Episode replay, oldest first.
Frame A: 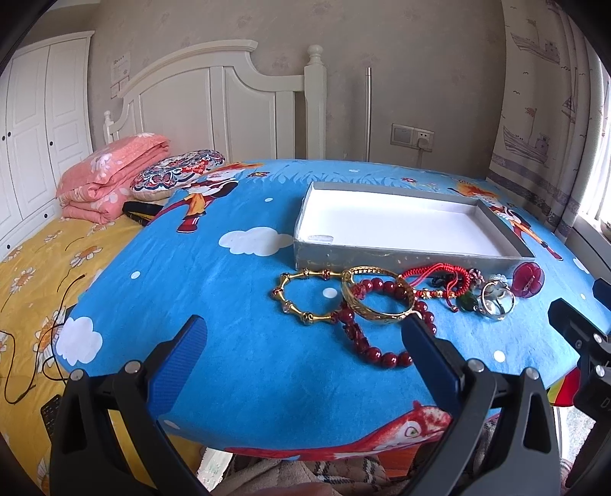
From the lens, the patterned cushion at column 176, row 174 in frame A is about 25 inches away.
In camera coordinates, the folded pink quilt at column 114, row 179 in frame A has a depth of 28 inches.
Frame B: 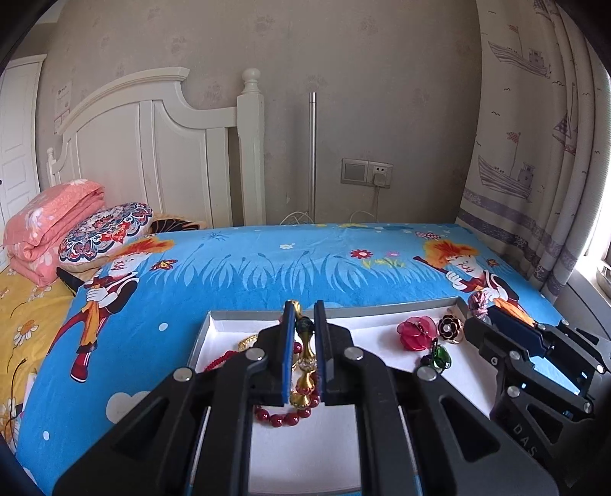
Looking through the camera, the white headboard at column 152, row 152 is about 28 inches away.
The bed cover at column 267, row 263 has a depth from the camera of 14 inches.
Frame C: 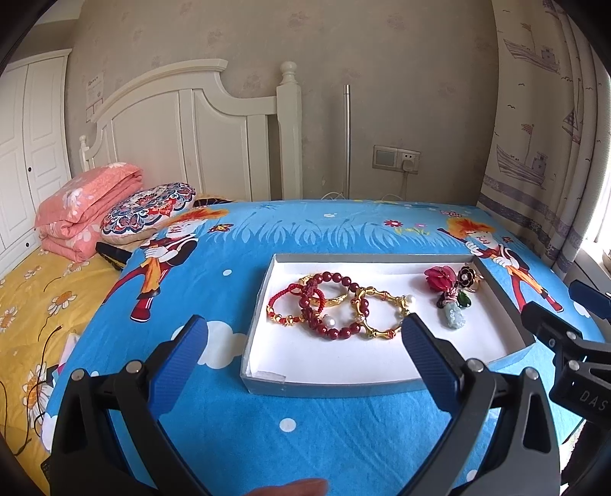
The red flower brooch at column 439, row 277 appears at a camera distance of 10 inches.
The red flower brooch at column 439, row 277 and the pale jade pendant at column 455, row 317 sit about 2 inches from each other.
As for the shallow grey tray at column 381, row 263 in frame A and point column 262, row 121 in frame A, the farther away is point column 262, row 121 in frame A.
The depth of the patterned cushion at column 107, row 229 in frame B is 19 inches.
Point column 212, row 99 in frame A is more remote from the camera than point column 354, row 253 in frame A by 25 inches.
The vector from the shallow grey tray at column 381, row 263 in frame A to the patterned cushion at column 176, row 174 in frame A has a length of 27 inches.
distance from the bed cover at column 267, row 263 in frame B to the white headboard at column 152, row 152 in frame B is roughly 29 inches
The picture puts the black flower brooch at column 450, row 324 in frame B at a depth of 8 inches.
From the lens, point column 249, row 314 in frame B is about 9 inches away.
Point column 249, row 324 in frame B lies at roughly 9 inches from the camera.
